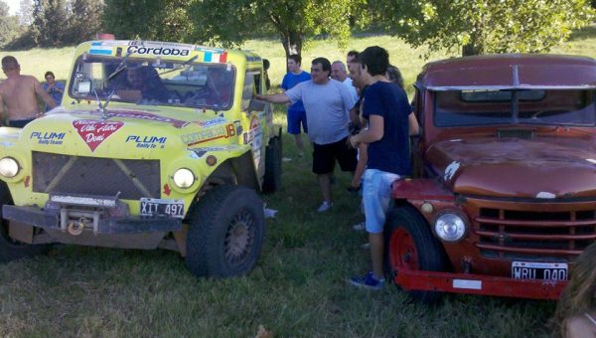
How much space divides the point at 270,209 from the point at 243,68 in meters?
1.71

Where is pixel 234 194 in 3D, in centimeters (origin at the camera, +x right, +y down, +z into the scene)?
(-47, 19, 506)

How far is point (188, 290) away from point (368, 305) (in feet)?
4.15

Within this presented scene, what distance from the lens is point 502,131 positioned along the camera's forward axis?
5.29 m

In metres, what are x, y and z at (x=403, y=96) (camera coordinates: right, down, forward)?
(0.75, -0.51, 4.82)

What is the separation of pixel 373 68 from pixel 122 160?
186cm

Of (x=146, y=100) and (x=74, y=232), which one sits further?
(x=146, y=100)

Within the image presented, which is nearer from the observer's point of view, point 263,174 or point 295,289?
point 295,289

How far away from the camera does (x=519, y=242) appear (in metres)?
4.18

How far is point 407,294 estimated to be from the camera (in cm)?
462

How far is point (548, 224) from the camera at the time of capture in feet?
13.3

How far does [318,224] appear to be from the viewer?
6727mm

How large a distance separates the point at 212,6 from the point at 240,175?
38.3 feet

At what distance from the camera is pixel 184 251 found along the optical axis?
496 cm

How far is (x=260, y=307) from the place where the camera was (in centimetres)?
458

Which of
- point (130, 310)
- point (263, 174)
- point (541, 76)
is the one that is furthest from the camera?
point (263, 174)

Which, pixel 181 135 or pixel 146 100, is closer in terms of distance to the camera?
pixel 181 135

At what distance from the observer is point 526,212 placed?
410 cm

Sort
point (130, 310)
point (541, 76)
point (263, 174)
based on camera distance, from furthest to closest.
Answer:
point (263, 174) > point (541, 76) > point (130, 310)

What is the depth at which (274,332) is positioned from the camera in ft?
13.9

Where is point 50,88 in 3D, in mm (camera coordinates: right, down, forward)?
(-4046, -1305, 11133)

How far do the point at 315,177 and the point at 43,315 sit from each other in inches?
192

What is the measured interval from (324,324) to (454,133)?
199 cm
